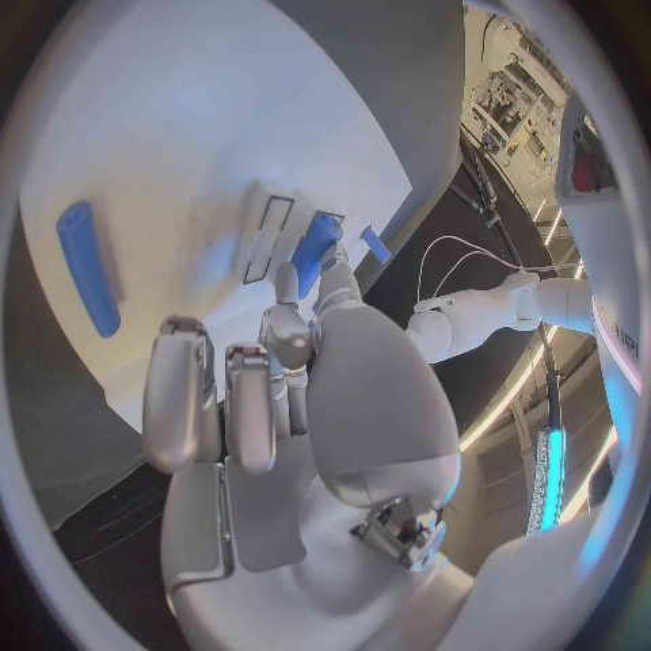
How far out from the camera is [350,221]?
0.191 meters

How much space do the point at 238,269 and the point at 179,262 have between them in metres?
0.042

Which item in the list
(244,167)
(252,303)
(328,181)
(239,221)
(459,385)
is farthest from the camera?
(459,385)

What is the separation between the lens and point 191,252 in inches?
3.24

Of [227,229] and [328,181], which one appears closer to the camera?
[227,229]

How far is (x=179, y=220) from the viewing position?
0.065 meters

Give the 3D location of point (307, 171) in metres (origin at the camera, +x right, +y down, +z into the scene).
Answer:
(-0.008, -0.079, 0.102)

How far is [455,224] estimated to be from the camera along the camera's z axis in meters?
0.531

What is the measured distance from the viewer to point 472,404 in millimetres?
920

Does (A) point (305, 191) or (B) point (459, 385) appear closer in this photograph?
(A) point (305, 191)

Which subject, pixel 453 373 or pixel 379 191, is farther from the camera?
pixel 453 373

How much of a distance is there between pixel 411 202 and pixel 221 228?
0.359 m

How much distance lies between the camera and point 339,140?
0.099 meters

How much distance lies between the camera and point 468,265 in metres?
0.580

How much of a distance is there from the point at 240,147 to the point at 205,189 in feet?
0.073

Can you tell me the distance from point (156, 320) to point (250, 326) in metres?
0.111

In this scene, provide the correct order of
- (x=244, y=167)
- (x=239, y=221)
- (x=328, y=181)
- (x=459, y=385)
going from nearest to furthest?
(x=244, y=167), (x=239, y=221), (x=328, y=181), (x=459, y=385)

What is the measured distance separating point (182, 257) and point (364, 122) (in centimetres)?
13.8

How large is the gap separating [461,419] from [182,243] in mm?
1479

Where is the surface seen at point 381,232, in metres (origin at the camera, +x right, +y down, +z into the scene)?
(0.111, -0.130, 0.297)

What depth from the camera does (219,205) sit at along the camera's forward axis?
0.077 metres

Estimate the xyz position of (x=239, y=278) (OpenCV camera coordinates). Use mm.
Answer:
(-56, -26, 120)

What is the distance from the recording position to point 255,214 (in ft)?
0.304
